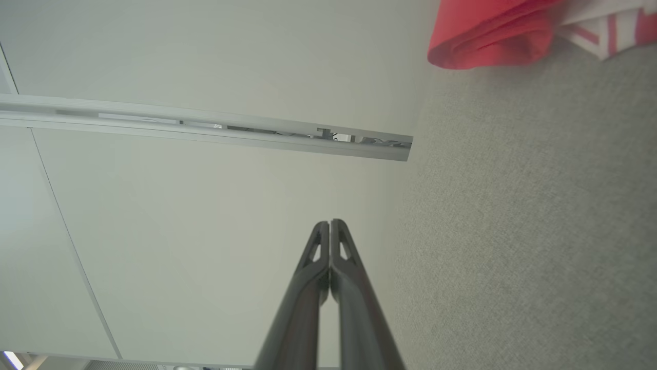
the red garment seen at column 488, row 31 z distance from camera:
15.4 cm
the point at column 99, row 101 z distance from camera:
56.0 cm
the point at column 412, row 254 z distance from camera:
32.2 cm
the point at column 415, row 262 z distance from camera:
31.2 cm
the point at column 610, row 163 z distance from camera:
11.6 cm
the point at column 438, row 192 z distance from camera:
28.0 cm
